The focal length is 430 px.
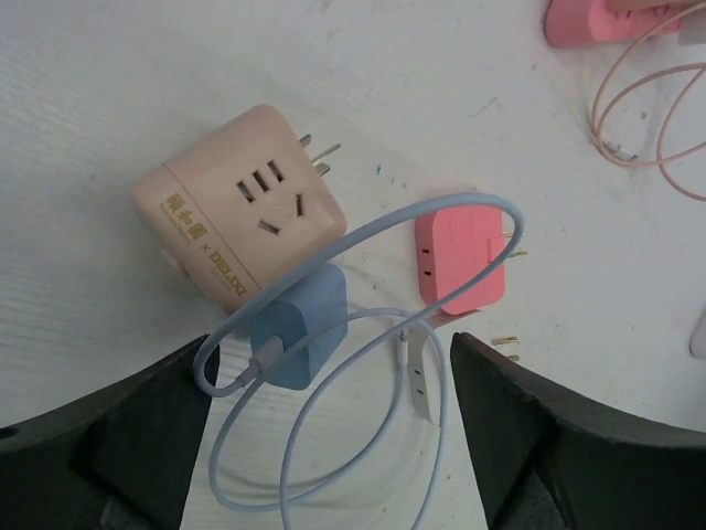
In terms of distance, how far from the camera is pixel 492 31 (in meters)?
0.255

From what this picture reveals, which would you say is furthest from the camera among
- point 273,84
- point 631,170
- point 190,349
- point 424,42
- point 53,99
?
point 631,170

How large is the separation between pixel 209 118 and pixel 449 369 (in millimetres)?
185

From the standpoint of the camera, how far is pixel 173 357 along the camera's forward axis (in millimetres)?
120

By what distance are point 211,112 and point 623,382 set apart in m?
0.385

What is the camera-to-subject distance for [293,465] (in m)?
0.227

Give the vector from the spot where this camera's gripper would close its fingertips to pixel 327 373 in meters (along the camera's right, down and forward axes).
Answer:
(-0.009, 0.032, 0.082)

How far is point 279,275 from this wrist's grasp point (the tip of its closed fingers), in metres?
0.030

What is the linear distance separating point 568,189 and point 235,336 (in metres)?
0.247

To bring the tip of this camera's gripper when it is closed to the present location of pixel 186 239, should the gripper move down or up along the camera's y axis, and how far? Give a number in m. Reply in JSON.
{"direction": "up", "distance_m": 0.034}

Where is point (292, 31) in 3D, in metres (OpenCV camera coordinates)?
(-0.031, -0.111, 0.199)

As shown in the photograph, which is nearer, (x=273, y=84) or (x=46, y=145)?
(x=46, y=145)

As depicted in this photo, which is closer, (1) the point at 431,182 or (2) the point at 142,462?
(2) the point at 142,462

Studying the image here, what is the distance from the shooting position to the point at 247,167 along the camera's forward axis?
5.58 inches

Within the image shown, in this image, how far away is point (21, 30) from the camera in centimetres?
15.4

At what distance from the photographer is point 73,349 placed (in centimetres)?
17.3

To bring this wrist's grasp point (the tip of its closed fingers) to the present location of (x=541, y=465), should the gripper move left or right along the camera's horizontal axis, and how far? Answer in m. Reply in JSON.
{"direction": "right", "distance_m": 0.043}

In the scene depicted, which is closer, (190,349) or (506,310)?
(190,349)

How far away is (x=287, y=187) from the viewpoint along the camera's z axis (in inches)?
5.87

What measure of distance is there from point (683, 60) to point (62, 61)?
0.436m

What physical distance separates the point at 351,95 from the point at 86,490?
0.643ft

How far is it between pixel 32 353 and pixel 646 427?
0.660 ft

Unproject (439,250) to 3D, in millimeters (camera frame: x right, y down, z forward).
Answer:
(44, -10, 236)

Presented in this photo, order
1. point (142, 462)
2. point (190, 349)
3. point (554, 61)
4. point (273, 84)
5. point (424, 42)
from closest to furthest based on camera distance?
point (142, 462)
point (190, 349)
point (273, 84)
point (424, 42)
point (554, 61)

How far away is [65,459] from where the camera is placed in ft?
0.222

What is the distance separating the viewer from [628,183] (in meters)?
0.337

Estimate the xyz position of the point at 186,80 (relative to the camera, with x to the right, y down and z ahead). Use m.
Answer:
(-0.073, -0.080, 0.181)
